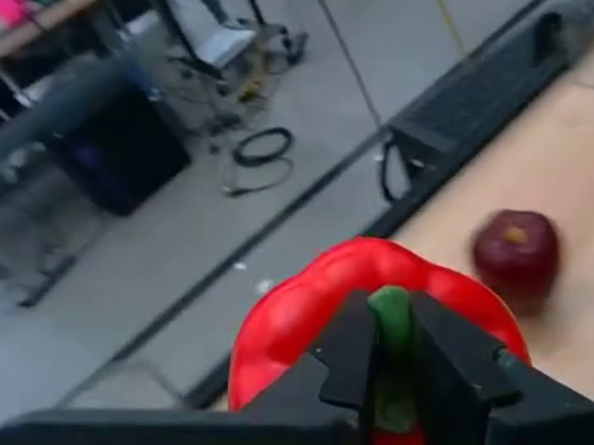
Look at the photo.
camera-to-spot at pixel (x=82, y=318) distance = 2.0 meters
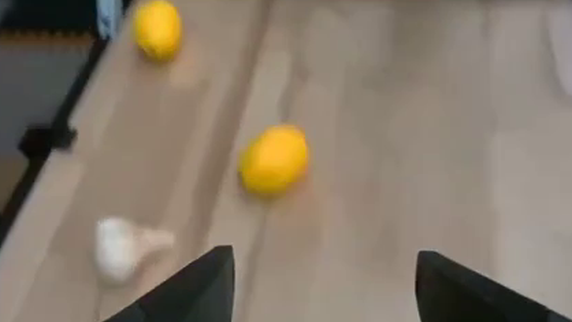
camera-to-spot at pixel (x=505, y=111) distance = 0.4 meters
